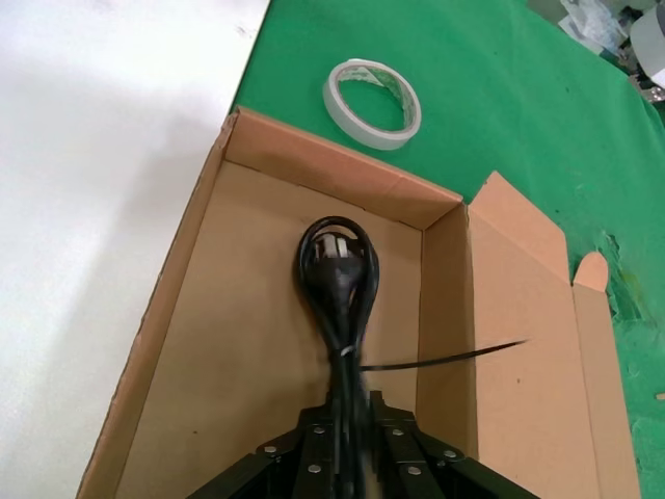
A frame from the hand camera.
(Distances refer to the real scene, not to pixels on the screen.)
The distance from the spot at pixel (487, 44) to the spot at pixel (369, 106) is 24.5 centimeters.
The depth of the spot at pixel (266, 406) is 24.1 centimeters.
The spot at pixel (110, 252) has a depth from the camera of 23.5 centimeters.
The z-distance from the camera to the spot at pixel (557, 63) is 57.0 centimeters.
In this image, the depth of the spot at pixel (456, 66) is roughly 46.1 centimeters.
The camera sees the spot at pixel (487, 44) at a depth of 50.8 centimeters.
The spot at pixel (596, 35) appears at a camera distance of 265.1 centimeters.
